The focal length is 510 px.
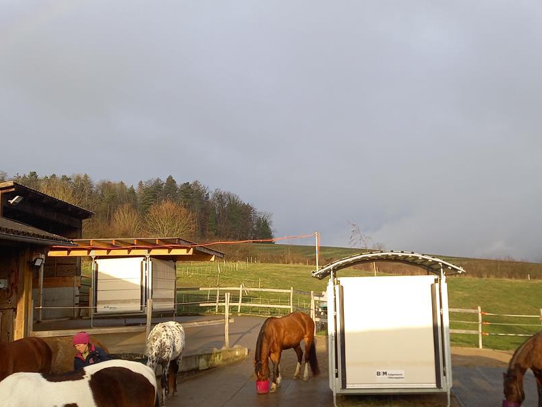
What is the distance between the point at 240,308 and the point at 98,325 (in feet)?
41.0

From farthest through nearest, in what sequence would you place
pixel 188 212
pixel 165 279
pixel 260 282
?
pixel 188 212, pixel 260 282, pixel 165 279

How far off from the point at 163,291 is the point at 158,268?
116 cm

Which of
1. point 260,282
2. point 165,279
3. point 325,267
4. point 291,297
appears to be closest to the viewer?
point 325,267

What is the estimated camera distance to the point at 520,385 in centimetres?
791

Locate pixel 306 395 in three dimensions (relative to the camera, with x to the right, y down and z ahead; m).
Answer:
(0.77, 4.04, 10.78)

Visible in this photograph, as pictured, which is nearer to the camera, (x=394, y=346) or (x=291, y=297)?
(x=394, y=346)

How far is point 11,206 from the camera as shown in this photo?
19639mm

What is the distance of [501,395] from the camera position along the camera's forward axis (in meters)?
10.1

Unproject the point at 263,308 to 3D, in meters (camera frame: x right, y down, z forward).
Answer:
(-0.40, 6.37, 31.36)

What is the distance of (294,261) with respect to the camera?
6109 centimetres

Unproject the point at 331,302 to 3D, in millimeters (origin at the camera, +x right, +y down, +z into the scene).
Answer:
(1112, 1804, 9316)

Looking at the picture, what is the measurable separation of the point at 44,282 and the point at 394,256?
54.8ft

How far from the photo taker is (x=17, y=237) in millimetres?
9484

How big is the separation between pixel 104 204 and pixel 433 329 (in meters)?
68.8

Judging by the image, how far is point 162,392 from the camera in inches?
404

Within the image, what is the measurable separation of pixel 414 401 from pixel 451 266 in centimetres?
269

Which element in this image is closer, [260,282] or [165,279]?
[165,279]

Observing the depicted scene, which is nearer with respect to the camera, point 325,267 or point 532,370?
point 532,370

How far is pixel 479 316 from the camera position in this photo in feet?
58.7

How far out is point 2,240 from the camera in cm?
953

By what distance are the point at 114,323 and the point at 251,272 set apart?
2975 cm

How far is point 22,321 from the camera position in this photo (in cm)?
1059
